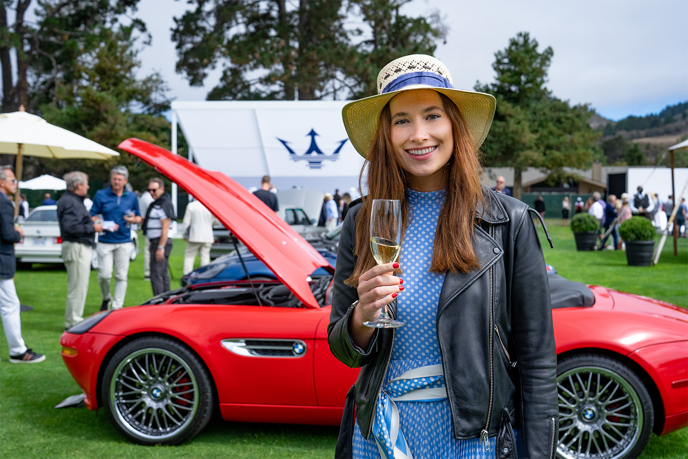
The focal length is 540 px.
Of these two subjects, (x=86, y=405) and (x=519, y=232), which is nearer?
(x=519, y=232)

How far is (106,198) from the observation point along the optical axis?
7266mm

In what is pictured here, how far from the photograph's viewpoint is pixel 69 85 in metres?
33.3

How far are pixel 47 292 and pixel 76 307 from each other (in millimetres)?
3523

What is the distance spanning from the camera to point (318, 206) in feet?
65.9

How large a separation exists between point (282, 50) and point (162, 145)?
14.8m

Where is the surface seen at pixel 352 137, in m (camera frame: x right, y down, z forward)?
(0.03, -0.32, 1.90)

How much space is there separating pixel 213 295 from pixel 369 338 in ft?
9.21

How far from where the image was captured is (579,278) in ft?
37.3

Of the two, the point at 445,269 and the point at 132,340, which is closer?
the point at 445,269

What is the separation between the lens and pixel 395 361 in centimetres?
153

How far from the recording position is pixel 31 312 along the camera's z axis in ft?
26.2

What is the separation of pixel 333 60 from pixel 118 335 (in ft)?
74.4

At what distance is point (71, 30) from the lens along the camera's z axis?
2931 centimetres

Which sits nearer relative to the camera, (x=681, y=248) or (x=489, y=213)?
(x=489, y=213)

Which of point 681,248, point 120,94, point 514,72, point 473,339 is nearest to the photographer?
point 473,339

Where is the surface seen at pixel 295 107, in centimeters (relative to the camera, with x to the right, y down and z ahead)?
(-121, -304, 1343)

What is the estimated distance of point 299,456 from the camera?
11.2ft

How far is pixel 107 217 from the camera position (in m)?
7.30

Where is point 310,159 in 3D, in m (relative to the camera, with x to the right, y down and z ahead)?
(-0.87, -1.79, 13.95)

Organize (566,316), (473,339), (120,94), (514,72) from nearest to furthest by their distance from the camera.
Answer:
(473,339) < (566,316) < (120,94) < (514,72)

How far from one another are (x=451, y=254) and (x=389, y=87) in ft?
1.71

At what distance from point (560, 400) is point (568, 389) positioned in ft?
0.27
